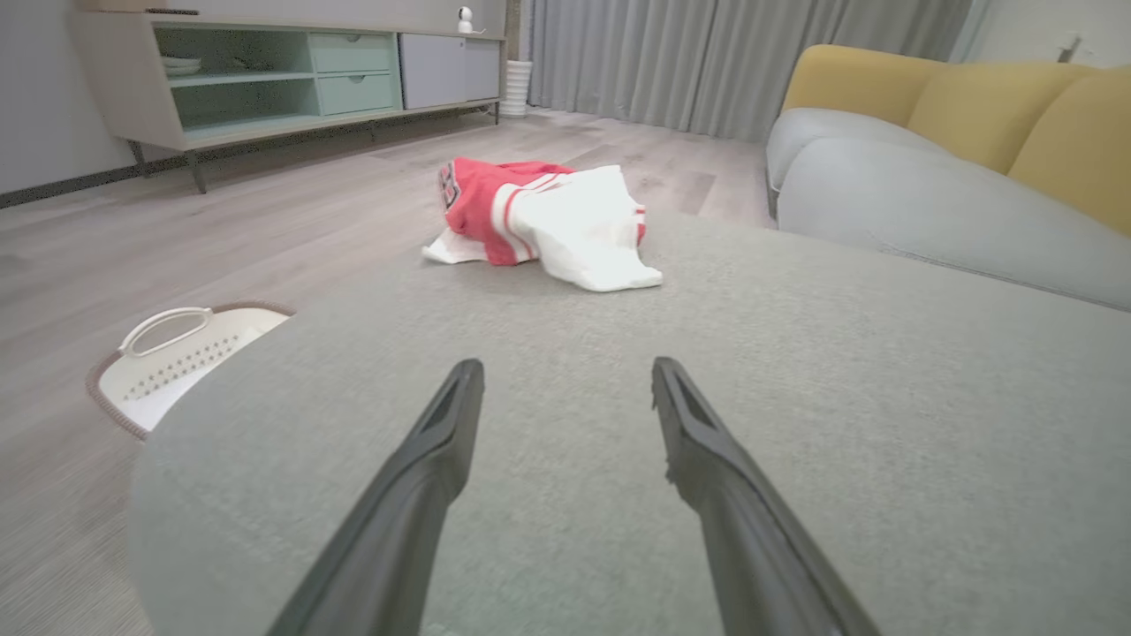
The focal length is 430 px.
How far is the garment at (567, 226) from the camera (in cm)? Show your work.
True span ~ 15.1 cm
Edges: (447, 220), (643, 230)
Apparent span = sqrt((643 - 447)**2 + (230 - 220)**2) = 196 px
Depth = focal length * true span / apparent span = 430 * 15.1 / 196 = 33.1 cm
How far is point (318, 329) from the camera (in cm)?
26.3
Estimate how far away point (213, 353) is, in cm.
57.1
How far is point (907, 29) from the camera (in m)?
2.69
